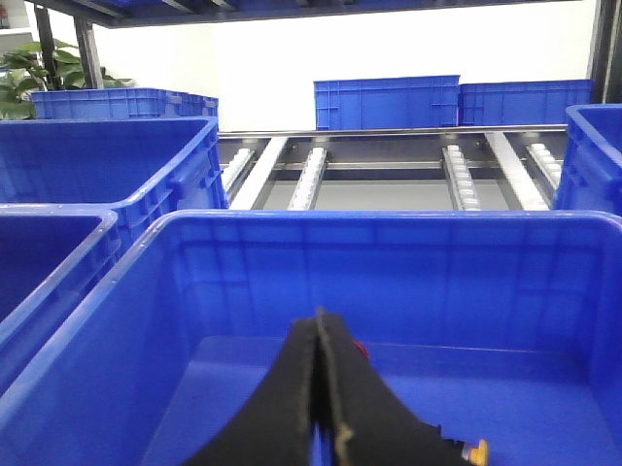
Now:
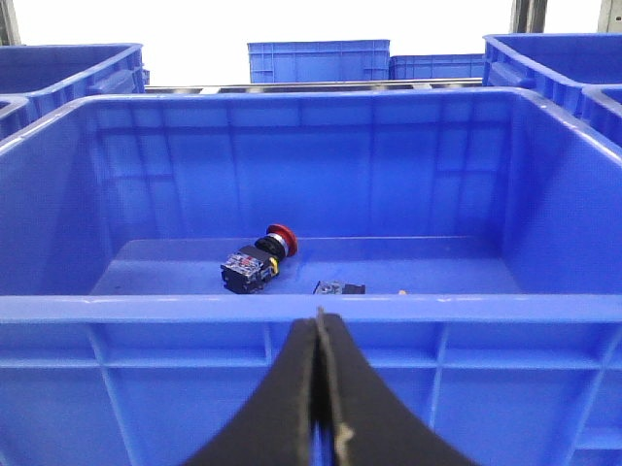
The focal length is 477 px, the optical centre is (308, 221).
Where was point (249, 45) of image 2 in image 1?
[315, 83]
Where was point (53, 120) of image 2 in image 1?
[141, 253]
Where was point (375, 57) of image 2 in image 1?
[444, 93]
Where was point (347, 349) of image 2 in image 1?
on the gripper
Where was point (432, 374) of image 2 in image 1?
out of view
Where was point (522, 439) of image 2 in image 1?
out of view
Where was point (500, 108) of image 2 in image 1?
[590, 233]
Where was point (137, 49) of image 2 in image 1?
[214, 125]
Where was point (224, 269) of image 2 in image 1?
hidden
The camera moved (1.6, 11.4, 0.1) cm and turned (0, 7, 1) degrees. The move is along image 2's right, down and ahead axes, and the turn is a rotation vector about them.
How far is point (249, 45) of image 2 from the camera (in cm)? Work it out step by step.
In image 1: (315, 83)
Lens distortion: small
Without the rotation = (315, 83) rotated by (0, -7, -1) degrees = (254, 83)
Disparity in y = 83 - 45 = 38 px
Pixels from centre = 83 - 221 = -138 px
Depth = (focal length · move down - pixels from centre · move ahead) / disparity = (477 · 11.4 - (-138) · 0.1) / 38 = (5437.8 - (-13.8)) / 38 = 5451.6 / 38 = 143.5 cm
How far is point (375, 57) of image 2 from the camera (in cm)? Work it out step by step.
In image 1: (444, 93)
Lens distortion: small
Without the rotation = (444, 93) rotated by (0, -7, -1) degrees = (381, 95)
Disparity in y = 95 - 57 = 38 px
Pixels from centre = 95 - 221 = -126 px
Depth = (focal length · move down - pixels from centre · move ahead) / disparity = (477 · 11.4 - (-126) · 0.1) / 38 = (5437.8 - (-12.6)) / 38 = 5450.4 / 38 = 143.4 cm
